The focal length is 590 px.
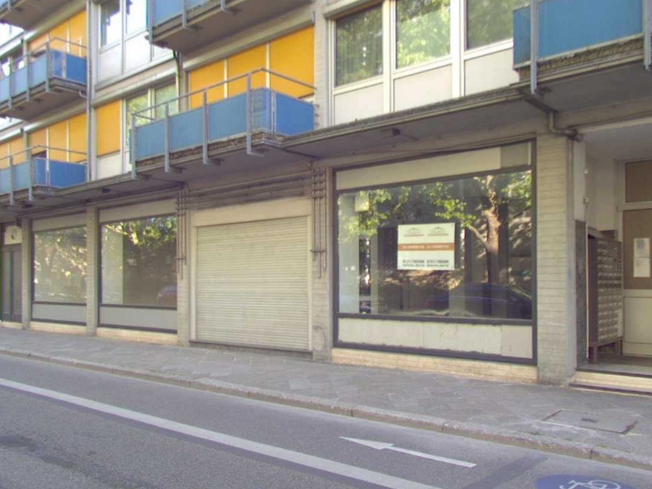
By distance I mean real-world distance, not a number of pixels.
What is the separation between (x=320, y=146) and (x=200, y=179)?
156 inches

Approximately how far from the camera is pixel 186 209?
12956mm

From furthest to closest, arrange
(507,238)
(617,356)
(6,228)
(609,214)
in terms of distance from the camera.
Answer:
(6,228) → (507,238) → (609,214) → (617,356)

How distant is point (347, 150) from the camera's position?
1021 centimetres

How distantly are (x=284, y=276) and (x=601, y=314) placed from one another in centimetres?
542

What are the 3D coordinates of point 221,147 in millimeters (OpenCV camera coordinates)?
(-1826, -1629, 10294)

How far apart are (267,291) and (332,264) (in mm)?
1675

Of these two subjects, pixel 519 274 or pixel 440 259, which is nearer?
pixel 440 259

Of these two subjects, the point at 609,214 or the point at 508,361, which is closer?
the point at 508,361

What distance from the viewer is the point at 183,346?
507 inches

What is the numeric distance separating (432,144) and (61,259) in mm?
14122

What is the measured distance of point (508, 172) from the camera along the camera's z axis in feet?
28.5

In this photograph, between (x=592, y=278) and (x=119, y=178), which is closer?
(x=592, y=278)

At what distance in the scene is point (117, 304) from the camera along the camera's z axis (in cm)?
1594

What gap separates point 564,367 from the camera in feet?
25.7

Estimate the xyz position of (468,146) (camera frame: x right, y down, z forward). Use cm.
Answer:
(206, -138, 879)

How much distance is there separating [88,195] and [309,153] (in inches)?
277

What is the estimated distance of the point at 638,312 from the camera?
960cm

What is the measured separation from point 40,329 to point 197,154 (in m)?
10.1

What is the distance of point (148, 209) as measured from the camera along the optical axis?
14161 mm

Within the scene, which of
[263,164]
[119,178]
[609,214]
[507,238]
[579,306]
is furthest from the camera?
[507,238]

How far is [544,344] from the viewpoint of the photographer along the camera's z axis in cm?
801

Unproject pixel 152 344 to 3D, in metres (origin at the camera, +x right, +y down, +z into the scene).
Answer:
(-4.08, 2.30, 13.70)
